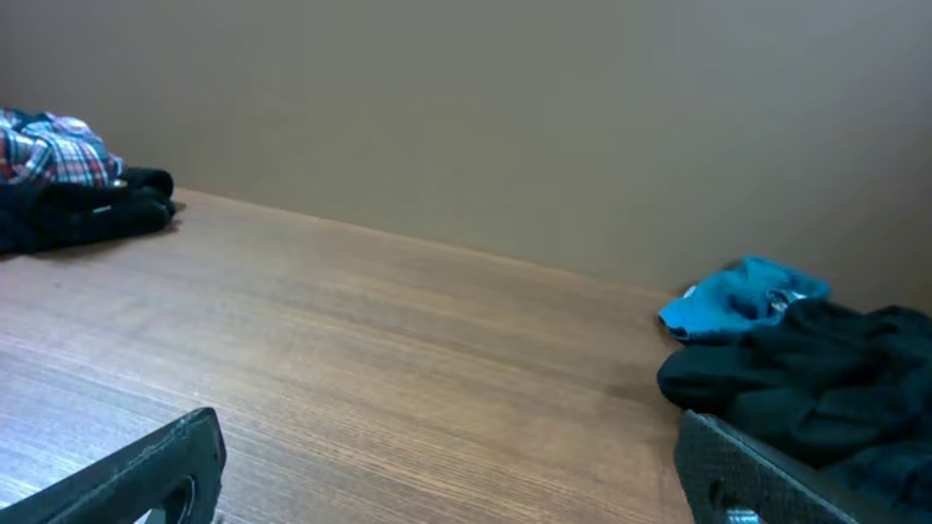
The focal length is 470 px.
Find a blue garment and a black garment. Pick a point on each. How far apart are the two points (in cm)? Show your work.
Blue garment: pixel (739, 300), depth ≈ 52.5 cm
Black garment: pixel (56, 216), depth ≈ 51.0 cm
Difference across the image ≈ 75.9 cm
Depth difference = 52.5 - 51.0 = 1.5 cm
Straight-line distance = √(difference across the image² + depth difference²) = √(75.9² + 1.5²) = 75.9 cm
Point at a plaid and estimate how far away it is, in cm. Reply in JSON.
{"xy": [53, 152], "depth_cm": 51.0}
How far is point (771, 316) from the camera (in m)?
0.50
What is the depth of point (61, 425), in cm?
31.3
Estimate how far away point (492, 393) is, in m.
0.39
